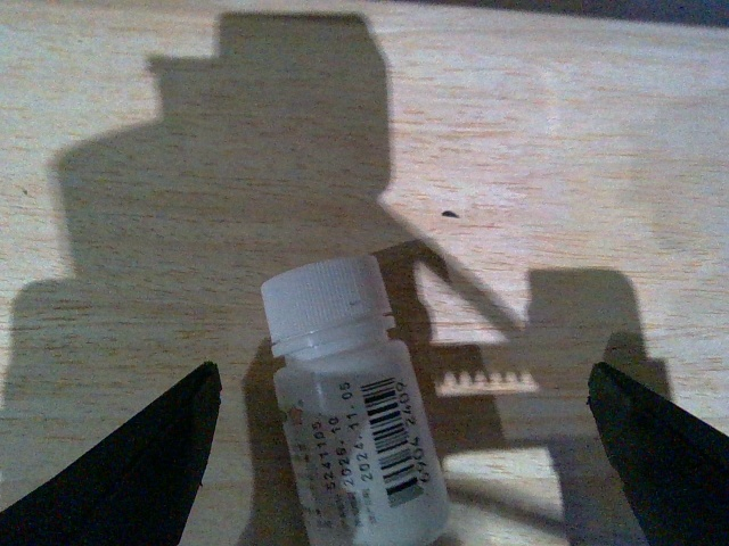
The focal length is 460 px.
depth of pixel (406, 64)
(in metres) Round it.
Somewhere near 0.12 m.

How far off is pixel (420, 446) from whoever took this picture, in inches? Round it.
I'd estimate 4 in.

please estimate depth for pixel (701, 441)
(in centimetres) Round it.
That's 7 cm.

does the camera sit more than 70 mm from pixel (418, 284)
yes

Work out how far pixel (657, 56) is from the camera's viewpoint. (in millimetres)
Maybe 128 mm.

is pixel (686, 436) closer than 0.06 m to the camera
no

